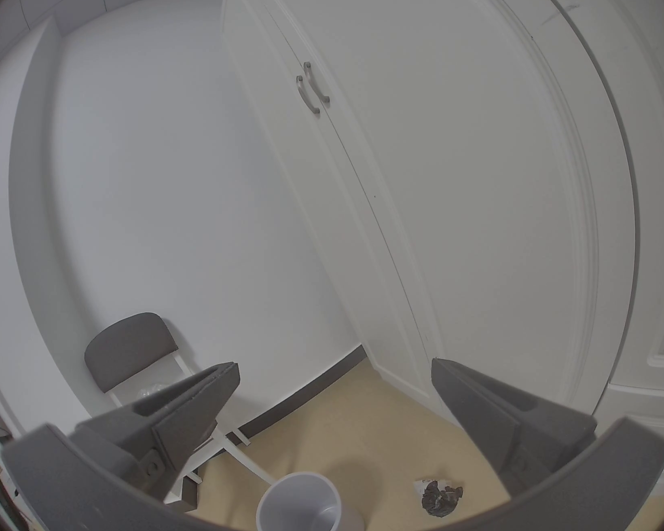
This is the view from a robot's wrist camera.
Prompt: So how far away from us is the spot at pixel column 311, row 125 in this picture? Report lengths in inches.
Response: Close to 16.9 inches.

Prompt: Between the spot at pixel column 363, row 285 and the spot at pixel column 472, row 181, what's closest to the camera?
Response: That's the spot at pixel column 472, row 181.

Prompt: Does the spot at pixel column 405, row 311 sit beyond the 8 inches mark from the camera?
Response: yep

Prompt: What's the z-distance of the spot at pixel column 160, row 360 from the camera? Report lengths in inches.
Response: Maybe 26.9 inches.

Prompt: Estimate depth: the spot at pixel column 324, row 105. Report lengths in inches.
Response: 14.1 inches from the camera.

